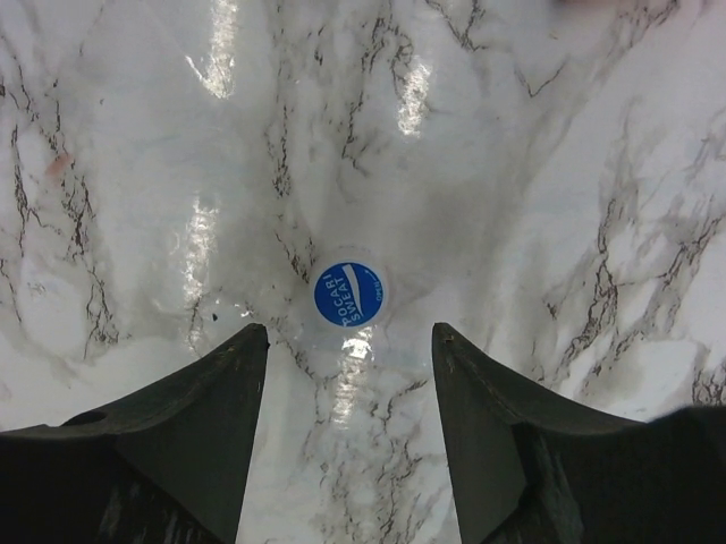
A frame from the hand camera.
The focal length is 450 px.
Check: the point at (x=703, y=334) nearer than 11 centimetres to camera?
nope
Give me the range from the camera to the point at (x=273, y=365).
I'd say 18.4 centimetres.
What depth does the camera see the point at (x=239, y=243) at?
It's about 16.9 centimetres away.
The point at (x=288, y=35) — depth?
Depth: 14.8 centimetres.
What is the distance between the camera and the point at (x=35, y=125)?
That's 15.5 centimetres.
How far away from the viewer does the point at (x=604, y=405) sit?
It's 19.4 centimetres away.
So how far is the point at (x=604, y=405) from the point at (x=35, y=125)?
Around 25.0 centimetres.
